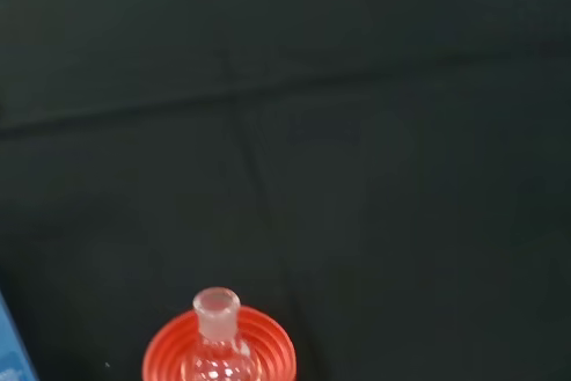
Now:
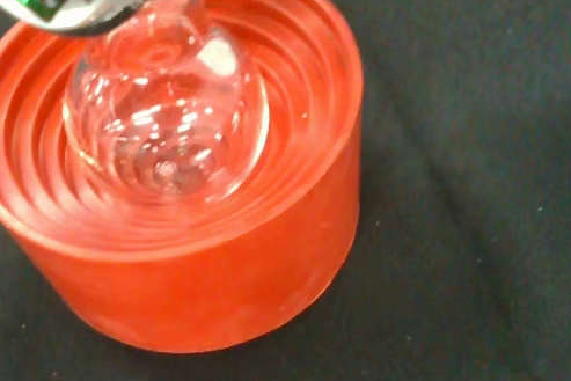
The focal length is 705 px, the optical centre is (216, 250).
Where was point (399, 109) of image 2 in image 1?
[319, 371]
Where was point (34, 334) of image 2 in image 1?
out of view
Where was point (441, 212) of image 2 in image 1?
out of view
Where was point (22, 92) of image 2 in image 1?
[164, 355]
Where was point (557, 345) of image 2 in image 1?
out of view
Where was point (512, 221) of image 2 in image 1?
out of view
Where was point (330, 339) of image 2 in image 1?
out of view
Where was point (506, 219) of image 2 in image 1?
out of view
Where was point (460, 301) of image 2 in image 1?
out of view
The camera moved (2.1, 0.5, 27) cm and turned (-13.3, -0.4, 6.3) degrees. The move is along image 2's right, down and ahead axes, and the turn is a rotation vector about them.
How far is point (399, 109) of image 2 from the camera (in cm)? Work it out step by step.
In image 1: (319, 371)
Lens distortion: small
Corrected for the turn = (319, 371) rotated by (13.3, 0.4, -6.3) degrees = (326, 194)
Shift in y = 194 - 109 = 85 px
Pixels from centre = 194 - 250 = -56 px
Depth = (focal length × move down - pixels from centre × move ahead) / shift = (705 × 0.5 - (-56) × 27) / 85 = (352.5 - (-1512)) / 85 = 1864.5 / 85 = 21.9 cm
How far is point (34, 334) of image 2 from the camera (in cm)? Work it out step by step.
In image 1: out of view, so can't triangulate
Depth ≈ 19.4 cm
